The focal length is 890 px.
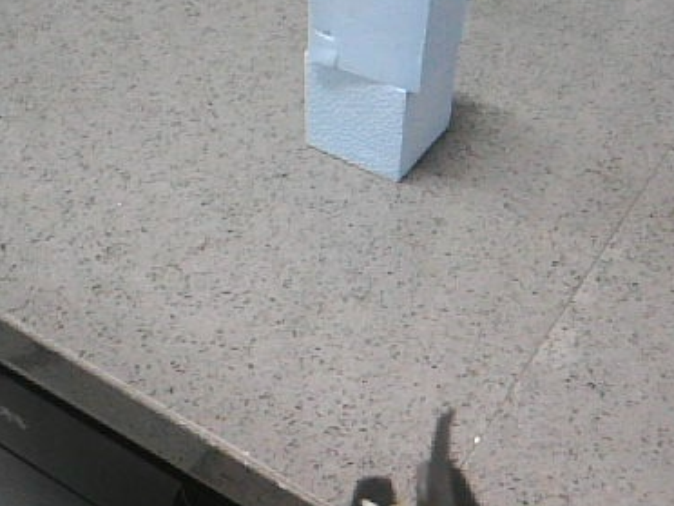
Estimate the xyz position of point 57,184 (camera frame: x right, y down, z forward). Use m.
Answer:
(-0.143, -0.035, 0.474)

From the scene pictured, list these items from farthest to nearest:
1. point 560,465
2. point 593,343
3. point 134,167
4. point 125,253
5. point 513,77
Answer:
point 513,77 > point 134,167 > point 125,253 > point 593,343 > point 560,465

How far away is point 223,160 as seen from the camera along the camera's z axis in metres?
0.49

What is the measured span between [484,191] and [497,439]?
15.8 centimetres

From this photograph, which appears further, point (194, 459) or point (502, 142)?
point (502, 142)

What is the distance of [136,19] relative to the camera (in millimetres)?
584

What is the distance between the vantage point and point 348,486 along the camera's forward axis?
1.159 feet

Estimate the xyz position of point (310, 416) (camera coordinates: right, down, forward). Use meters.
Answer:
(-0.011, 0.069, 0.377)

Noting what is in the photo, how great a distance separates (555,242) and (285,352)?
155mm

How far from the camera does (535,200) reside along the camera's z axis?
47.7cm

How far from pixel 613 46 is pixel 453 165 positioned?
0.17 meters

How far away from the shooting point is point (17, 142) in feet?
1.63

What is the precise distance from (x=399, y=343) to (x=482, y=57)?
0.24 meters

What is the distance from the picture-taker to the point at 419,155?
0.49 metres

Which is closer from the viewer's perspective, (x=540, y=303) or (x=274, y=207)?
(x=540, y=303)

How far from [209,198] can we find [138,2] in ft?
0.64

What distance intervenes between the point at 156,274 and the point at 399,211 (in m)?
0.13

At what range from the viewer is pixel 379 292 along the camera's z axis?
427 millimetres

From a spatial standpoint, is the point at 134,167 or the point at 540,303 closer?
the point at 540,303

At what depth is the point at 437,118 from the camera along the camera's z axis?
1.628 feet

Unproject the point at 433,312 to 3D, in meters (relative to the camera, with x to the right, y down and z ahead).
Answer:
(0.046, 0.028, 0.419)

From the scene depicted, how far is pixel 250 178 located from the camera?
1.581ft

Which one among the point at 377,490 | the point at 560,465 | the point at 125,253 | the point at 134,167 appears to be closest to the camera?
the point at 377,490
